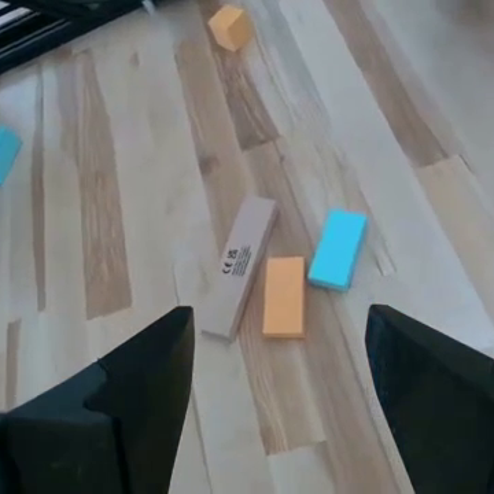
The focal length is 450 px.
Of the orange block at (229, 22) and the cyan block at (334, 262), how many sit further right in the photo than the cyan block at (334, 262): one or none?
none
In this photo, which edge of the long tan block at (251, 231) faces toward the cyan block at (334, 262): right or left?
right
